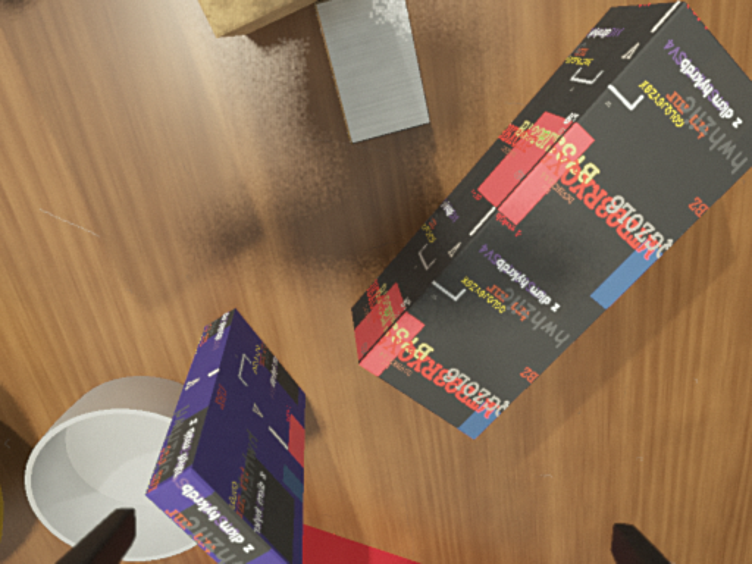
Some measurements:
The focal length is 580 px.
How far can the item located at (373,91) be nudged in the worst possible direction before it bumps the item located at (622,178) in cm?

2.9

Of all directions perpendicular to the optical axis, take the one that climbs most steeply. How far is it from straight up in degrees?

66

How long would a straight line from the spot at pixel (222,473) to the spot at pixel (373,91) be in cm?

15.0

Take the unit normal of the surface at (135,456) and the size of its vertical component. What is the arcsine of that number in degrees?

90

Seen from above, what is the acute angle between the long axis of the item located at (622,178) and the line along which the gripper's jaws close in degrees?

52

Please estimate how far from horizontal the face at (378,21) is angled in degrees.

0

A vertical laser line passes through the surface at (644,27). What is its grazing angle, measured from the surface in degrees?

0

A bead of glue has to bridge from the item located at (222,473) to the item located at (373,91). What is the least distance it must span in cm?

9.3

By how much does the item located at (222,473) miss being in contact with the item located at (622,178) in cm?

4.4

